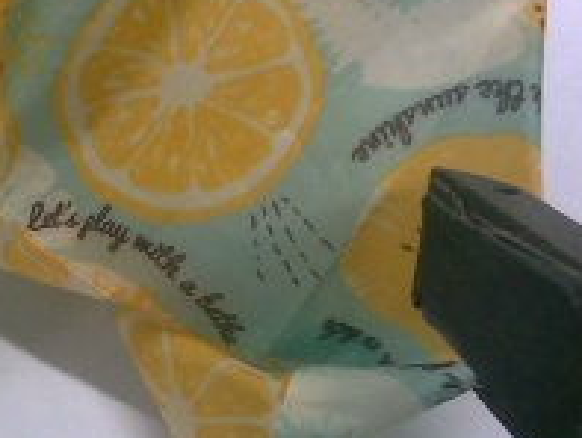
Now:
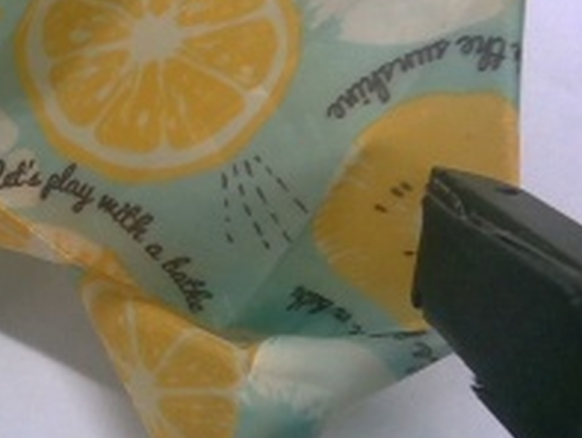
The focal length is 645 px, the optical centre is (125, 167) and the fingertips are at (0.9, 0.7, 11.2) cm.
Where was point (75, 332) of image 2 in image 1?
[115, 363]
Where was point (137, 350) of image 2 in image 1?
[173, 380]
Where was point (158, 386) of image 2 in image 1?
[194, 414]
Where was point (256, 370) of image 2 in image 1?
[289, 400]
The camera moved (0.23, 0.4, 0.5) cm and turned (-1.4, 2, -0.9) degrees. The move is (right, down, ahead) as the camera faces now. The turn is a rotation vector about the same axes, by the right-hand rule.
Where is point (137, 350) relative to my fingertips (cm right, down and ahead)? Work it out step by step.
In image 1: (173, 380)
Lens distortion: small
Corrected for the turn = (173, 380) rotated by (1.4, -2, 0.9) degrees = (147, 363)
Shift in y = 363 - 350 = 13 px
Pixels from centre = 363 - 167 = 196 px
Depth = (focal length · move down - pixels from centre · move ahead) / shift = (645 · 0.4 - 196 · 0.5) / 13 = (258 - 98) / 13 = 160 / 13 = 12.3 cm
Right of the camera = (x - centre x) · depth / focal length = (137 - 125) · 12.3 / 645 = 0.2 cm
Down from the camera = (y - centre y) · depth / focal length = (350 - 167) · 12.3 / 645 = 3.5 cm
Offset = (right, down, depth) - fingertips = (0.2, 3.5, 12.3) - (0.9, 0.7, 11.2) = (-0.7, 2.8, 1.1) cm
Would the fingertips close on that exact spot? no
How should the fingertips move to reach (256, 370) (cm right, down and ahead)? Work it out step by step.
In image 1: (289, 400)
Lens distortion: small
Corrected for the turn = (289, 400) rotated by (1.4, -2, 0.9) degrees = (260, 383)
Shift in y = 383 - 370 = 13 px
Pixels from centre = 383 - 167 = 216 px
Depth = (focal length · move down - pixels from centre · move ahead) / shift = (645 · 0.4 - 216 · 0.5) / 13 = (258 - 108) / 13 = 150 / 13 = 11.5 cm
Right of the camera = (x - centre x) · depth / focal length = (256 - 125) · 11.5 / 645 = 2.3 cm
Down from the camera = (y - centre y) · depth / focal length = (370 - 167) · 11.5 / 645 = 3.6 cm
Offset = (right, down, depth) - fingertips = (2.3, 3.6, 11.5) - (0.9, 0.7, 11.2) = (1.4, 2.9, 0.3) cm
Would the fingertips close on that exact spot? no
